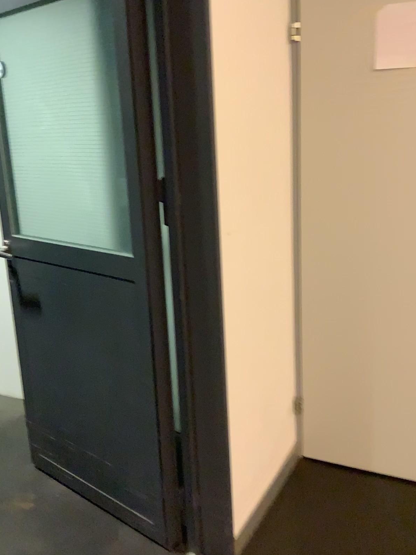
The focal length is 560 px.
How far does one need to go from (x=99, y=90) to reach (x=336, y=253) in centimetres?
109

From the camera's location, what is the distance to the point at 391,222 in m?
2.07

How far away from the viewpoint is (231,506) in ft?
6.29

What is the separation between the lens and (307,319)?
7.60ft

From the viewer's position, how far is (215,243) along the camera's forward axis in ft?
5.45

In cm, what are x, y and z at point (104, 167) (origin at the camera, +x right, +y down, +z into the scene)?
(-32, -35, 174)

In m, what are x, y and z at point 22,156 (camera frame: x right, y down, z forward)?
(-0.68, -0.45, 2.06)

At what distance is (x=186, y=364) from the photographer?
1.79 metres

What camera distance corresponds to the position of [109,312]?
1901 millimetres

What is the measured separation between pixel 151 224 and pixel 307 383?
1090 millimetres

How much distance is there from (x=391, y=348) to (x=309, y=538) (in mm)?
755

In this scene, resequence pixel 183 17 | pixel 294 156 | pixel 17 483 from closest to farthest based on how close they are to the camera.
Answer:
pixel 183 17, pixel 294 156, pixel 17 483

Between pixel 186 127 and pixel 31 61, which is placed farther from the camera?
pixel 31 61

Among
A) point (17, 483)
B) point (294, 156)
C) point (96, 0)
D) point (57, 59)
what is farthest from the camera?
point (17, 483)

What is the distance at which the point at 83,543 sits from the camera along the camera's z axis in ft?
6.64

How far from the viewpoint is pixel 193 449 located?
1.85 meters

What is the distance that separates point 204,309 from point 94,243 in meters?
0.45

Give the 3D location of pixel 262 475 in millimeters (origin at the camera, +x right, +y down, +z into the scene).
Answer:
(212, 768, 2215)

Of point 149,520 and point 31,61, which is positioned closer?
point 31,61

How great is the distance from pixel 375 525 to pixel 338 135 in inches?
56.0

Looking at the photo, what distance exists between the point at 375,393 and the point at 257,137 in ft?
3.70

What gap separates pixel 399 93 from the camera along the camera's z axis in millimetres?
1940

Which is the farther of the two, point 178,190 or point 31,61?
point 31,61
